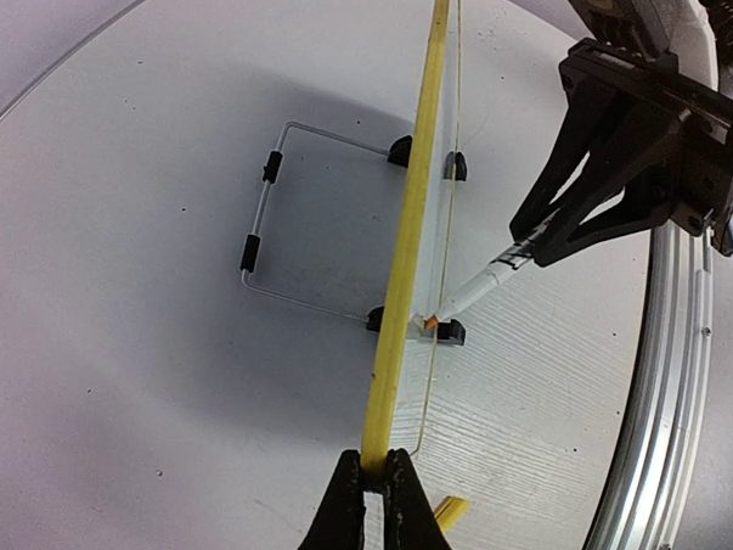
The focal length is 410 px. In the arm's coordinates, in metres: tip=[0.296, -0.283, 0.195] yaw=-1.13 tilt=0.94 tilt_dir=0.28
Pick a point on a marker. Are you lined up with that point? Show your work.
Marker: pixel (506, 265)
Where the gripper would land if lowered vertically: (322, 453)
Gap right in the picture ≈ 0.059 m
Gap up in the picture ≈ 0.074 m
Picture right, in the arm's axes = (cos(yaw), sin(yaw)) = (cos(-1.13), sin(-1.13)) = (0.427, -0.904)
Picture up, in the arm's axes = (-sin(yaw), cos(yaw)) = (0.904, 0.427)
Move = gap right * picture right + gap up * picture up = 0.059 * (0.427, -0.904) + 0.074 * (0.904, 0.427) = (0.092, -0.022) m
Goal = tip + move = (0.296, -0.283) + (0.092, -0.022) = (0.388, -0.305) m
Distance to move = sqrt(0.092^2 + (-0.022)^2) = 0.095 m
Lined up (within 0.02 m)? 0.095 >= 0.02, so no
